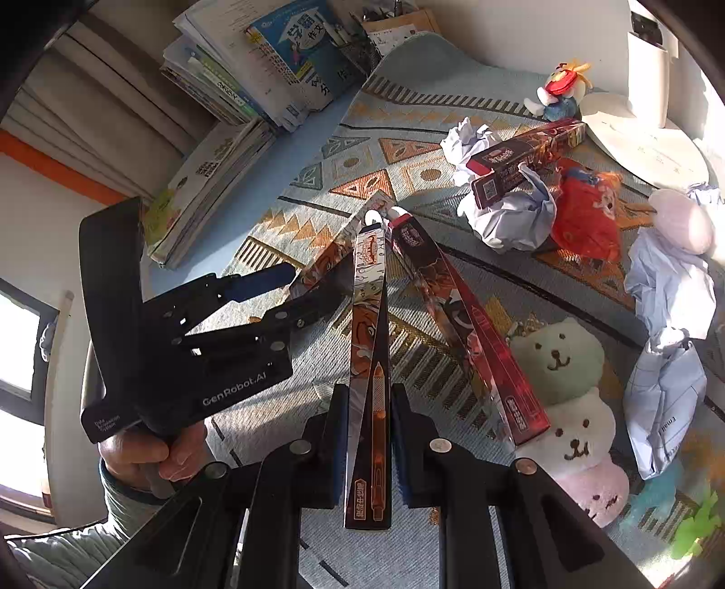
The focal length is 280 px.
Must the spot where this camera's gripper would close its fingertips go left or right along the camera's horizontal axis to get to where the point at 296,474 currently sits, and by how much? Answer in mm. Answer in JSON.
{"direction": "left", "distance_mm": 21}

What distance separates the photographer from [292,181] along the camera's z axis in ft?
0.994

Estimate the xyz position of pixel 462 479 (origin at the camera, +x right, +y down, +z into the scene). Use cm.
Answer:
(2.6, 4.2, 6.3)

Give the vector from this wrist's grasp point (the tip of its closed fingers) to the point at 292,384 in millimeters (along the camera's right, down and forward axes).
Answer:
(-56, 11, 72)

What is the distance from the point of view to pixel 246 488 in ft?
0.215

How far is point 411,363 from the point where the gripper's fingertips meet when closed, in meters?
0.048

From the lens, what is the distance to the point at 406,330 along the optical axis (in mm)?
176

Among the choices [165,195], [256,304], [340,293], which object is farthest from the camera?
[165,195]

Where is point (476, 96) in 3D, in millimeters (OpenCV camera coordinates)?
(130, -264, 227)

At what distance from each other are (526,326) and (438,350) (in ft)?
0.182

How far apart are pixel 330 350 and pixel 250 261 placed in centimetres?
15.6

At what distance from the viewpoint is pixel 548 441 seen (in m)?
0.094

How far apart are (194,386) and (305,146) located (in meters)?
0.361

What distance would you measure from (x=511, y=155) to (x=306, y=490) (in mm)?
190

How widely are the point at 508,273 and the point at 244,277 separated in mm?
184

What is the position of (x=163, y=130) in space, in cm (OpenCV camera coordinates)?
(-44.1, -41.9, 37.8)

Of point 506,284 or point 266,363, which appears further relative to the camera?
point 506,284

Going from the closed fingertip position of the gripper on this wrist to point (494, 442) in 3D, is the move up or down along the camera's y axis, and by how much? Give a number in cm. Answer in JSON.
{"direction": "down", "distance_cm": 2.9}

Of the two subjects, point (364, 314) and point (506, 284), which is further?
point (506, 284)

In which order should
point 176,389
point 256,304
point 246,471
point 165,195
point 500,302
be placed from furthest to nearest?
point 165,195, point 256,304, point 500,302, point 176,389, point 246,471

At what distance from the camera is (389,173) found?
0.768 feet

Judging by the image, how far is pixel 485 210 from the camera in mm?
134

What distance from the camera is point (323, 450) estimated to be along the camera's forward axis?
80 mm

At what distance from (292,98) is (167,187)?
0.335 metres

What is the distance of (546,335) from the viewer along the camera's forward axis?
0.373 ft

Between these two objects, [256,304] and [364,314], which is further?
[256,304]

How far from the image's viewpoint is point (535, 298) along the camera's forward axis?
14.5cm
